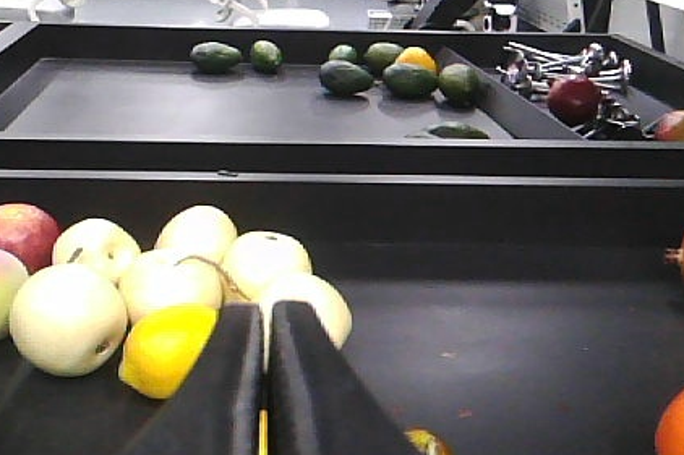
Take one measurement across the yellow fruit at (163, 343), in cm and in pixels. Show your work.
True size ≈ 6.7 cm
Opposite edges: (139, 390), (185, 304)
Size in pixels = √((185 - 139)² + (390 - 304)²) = 98 px
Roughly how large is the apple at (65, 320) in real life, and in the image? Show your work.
True size ≈ 8.1 cm
Opposite edges: (27, 359), (107, 279)
Size in pixels = √((107 - 27)² + (359 - 279)²) = 113 px
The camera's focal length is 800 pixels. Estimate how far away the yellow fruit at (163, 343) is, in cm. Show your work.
Distance = focal length × true size / size in pixels = 800 × 6.7 / 98 = 54.7 cm
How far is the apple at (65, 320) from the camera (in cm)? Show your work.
Distance = focal length × true size / size in pixels = 800 × 8.1 / 113 = 57.3 cm
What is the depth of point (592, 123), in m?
1.19
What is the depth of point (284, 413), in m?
0.09
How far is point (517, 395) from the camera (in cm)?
60.0
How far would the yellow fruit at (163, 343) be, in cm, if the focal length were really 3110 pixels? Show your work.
Distance = focal length × true size / size in pixels = 3110 × 6.7 / 98 = 212.6 cm
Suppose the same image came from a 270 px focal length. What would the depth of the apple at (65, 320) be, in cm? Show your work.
Distance = focal length × true size / size in pixels = 270 × 8.1 / 113 = 19.4 cm
